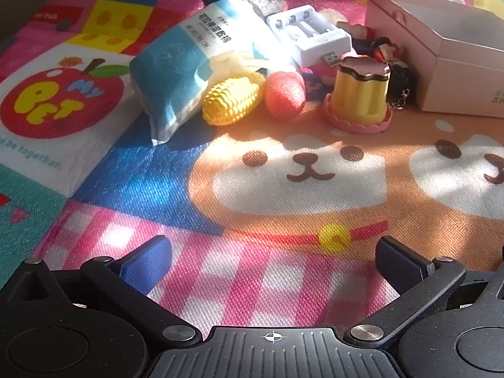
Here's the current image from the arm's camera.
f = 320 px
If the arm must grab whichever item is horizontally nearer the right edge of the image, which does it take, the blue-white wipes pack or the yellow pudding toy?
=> the yellow pudding toy
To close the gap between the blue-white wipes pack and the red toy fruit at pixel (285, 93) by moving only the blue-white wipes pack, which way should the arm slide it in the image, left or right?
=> right
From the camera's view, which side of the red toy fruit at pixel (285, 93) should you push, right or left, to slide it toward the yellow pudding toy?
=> left
